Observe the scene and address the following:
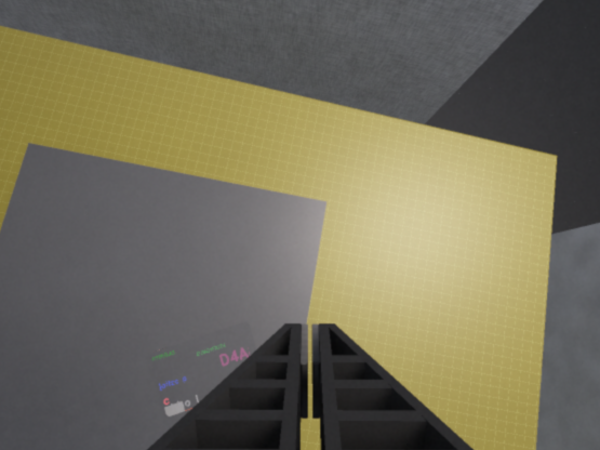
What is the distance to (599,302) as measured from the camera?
64.4 centimetres

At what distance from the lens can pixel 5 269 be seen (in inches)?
15.08

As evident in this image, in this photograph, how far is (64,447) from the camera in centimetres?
36.4

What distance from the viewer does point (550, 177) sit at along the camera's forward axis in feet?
1.499

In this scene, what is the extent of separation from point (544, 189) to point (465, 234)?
0.099m

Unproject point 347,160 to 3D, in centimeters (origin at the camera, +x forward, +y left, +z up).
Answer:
(43.6, -4.6, 6.3)

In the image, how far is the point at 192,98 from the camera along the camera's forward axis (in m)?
0.430

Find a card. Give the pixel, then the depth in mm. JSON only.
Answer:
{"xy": [200, 366], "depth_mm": 386}

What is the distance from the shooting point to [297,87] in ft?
3.027

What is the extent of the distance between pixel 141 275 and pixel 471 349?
307 millimetres

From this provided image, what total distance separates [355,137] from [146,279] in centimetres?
23.6

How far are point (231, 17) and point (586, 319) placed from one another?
72.4 centimetres

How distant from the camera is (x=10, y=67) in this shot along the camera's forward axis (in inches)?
16.38

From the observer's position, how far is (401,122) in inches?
17.71

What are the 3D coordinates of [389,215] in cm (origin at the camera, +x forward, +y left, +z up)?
(43.1, -8.6, 0.9)
